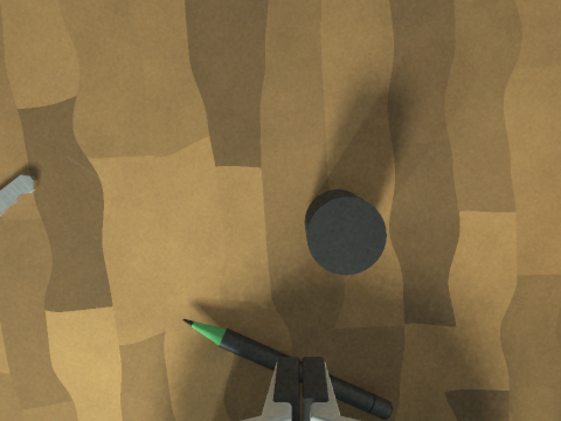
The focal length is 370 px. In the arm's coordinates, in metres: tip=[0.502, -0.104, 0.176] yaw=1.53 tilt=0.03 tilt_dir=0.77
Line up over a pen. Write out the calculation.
Pen: at (270, 358)
Going straight down, the gripper lands at: (297, 285)
Error right in the image ≈ -0.014 m
Error up in the image ≈ -0.035 m
Image right, in the arm's axes = (cos(yaw), sin(yaw)) = (cos(1.53), sin(1.53)) = (0.041, 0.999)
Image up, in the arm's axes = (-sin(yaw), cos(yaw)) = (-0.999, 0.041)
Move = error right * image right + error up * image up = -0.014 * (0.041, 0.999) + (-0.035) * (-0.999, 0.041) = (0.034, -0.015) m
Goal = tip + move = (0.502, -0.104) + (0.034, -0.015) = (0.536, -0.119) m
Length of the move = sqrt(0.034^2 + (-0.015)^2) = 0.037 m
Lined up before the move (within 0.02 m)? 0.037 >= 0.02, so no
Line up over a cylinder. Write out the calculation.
Cylinder: at (344, 232)
Going straight down, the gripper lands at: (297, 285)
Error right in the image ≈ 0.019 m
Error up in the image ≈ 0.034 m
Image right, in the arm's axes = (cos(yaw), sin(yaw)) = (cos(1.53), sin(1.53)) = (0.041, 0.999)
Image up, in the arm's axes = (-sin(yaw), cos(yaw)) = (-0.999, 0.041)
Move = error right * image right + error up * image up = 0.019 * (0.041, 0.999) + 0.034 * (-0.999, 0.041) = (-0.033, 0.020) m
Goal = tip + move = (0.502, -0.104) + (-0.033, 0.020) = (0.469, -0.084) m
Length of the move = sqrt((-0.033)^2 + 0.020^2) = 0.039 m
Lined up before the move (within 0.02 m)? 0.039 >= 0.02, so no
